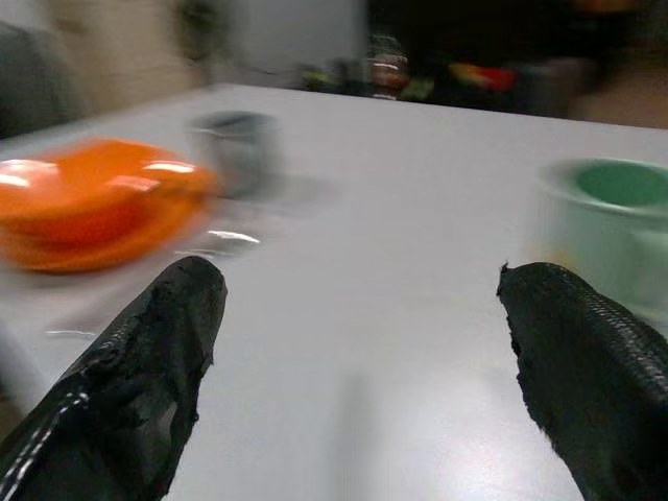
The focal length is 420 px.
The spot at pixel (601, 319) vs the spot at pixel (216, 283): is the first one nearer the camera? Write 1 for yes and 0 for no. 1
Using depth, how far is the spot at pixel (355, 373) from the spot at pixel (180, 252)? Round it. Say it as you would aloud. twenty-one centimetres
which is deeper the spot at pixel (602, 419) or the spot at pixel (180, 252) the spot at pixel (180, 252)
